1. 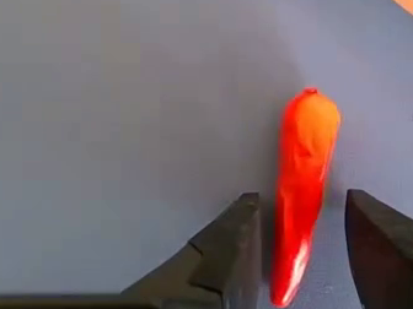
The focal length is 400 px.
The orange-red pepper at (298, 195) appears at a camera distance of 0.102m.
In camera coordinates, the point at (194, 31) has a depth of 0.116m.
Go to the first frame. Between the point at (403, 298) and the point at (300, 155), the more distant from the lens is the point at (300, 155).
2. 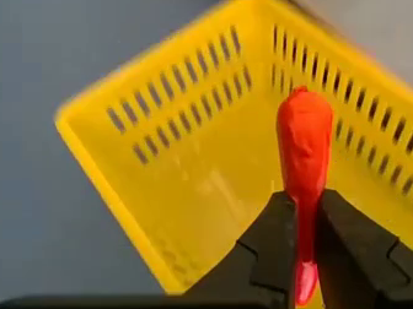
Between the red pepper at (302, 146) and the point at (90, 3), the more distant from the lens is the point at (90, 3).
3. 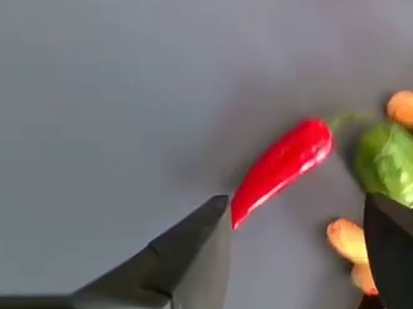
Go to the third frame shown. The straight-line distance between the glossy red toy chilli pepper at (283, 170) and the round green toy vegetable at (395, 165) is 0.044m.
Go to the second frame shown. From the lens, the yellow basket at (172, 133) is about 0.209m away.
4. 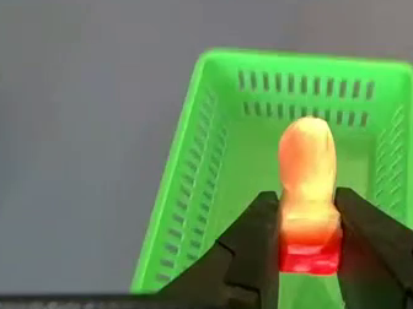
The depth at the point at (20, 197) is 0.277m.
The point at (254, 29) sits 0.292m from the camera.
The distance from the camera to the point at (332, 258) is 0.089m.
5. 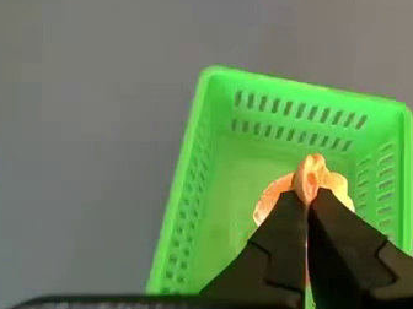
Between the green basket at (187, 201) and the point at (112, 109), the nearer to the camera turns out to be the green basket at (187, 201).
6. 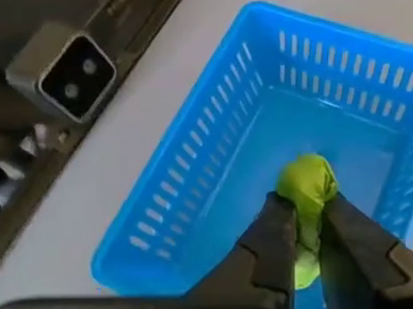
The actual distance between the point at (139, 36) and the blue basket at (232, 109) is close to 0.112m.
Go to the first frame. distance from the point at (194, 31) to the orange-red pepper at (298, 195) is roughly 0.056m
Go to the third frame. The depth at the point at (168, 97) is 0.152m.
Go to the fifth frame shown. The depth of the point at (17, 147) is 0.252m.
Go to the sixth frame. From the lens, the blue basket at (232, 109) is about 0.221m away.
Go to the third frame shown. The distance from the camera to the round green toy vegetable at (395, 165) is 0.146m.
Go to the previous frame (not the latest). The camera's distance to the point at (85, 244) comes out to 0.232m.
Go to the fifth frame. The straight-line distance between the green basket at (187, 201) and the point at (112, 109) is 0.094m.
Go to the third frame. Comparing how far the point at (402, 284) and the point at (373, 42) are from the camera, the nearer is the point at (402, 284).
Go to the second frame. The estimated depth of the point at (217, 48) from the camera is 0.195m.
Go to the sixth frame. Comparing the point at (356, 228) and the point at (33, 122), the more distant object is the point at (33, 122).
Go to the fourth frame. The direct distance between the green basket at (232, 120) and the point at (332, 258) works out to 0.158m.
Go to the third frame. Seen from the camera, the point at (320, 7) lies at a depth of 0.151m.
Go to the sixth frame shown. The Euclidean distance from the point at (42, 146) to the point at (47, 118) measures 0.019m.
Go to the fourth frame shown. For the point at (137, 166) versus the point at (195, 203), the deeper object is the point at (137, 166).
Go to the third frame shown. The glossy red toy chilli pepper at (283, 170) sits 0.153m from the camera.
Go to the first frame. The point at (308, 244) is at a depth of 0.103m.
